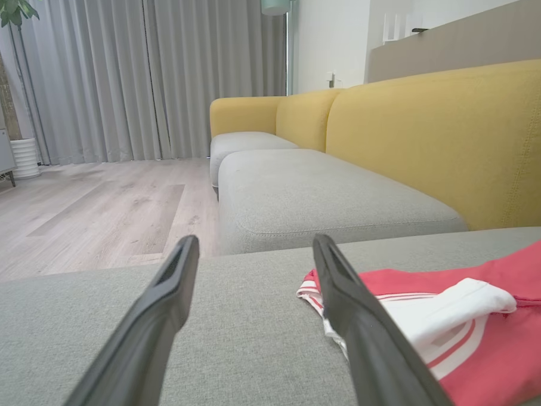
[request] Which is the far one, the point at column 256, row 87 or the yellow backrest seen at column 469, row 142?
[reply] the point at column 256, row 87
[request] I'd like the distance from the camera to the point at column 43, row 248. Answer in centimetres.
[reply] about 123.9 centimetres
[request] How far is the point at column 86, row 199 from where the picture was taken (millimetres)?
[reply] about 1921 millimetres
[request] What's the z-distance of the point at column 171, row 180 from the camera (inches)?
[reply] about 96.0 inches
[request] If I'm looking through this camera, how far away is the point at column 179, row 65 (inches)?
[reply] about 128.7 inches
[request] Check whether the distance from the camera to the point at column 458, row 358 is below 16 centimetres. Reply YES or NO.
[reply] NO
